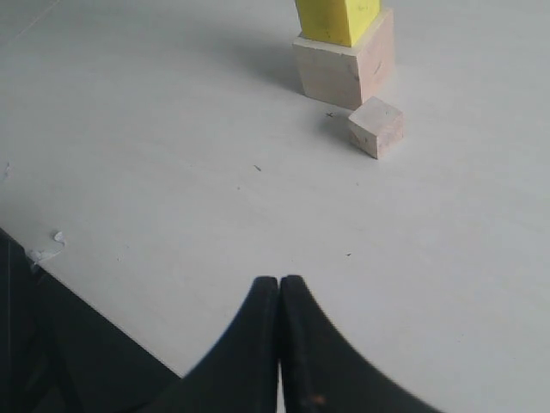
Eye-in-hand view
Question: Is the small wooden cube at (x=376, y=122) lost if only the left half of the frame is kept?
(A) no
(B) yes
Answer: (B) yes

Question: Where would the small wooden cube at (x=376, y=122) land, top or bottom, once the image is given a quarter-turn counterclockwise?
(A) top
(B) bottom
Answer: (A) top

